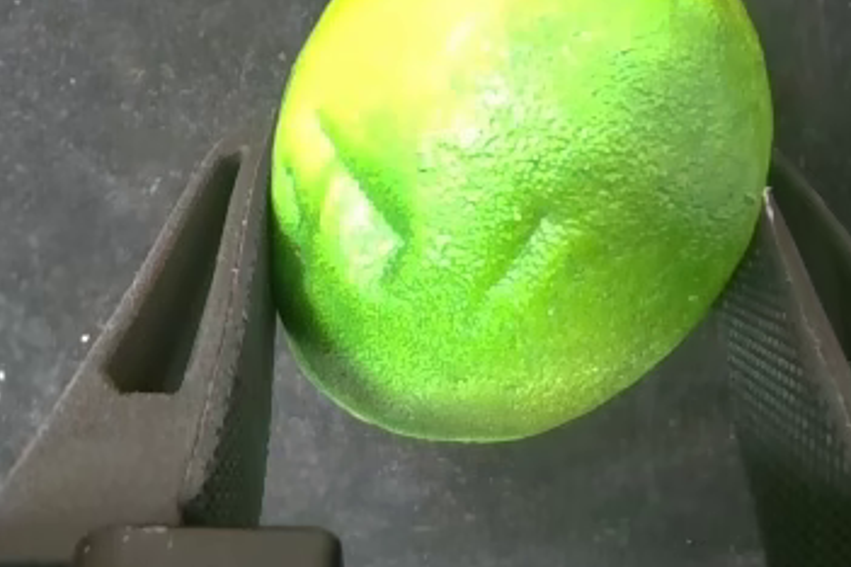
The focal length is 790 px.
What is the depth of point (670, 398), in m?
0.153
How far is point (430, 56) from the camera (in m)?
0.087
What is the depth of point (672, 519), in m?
0.163
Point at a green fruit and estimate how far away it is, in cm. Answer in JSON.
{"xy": [520, 165], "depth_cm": 8.6}
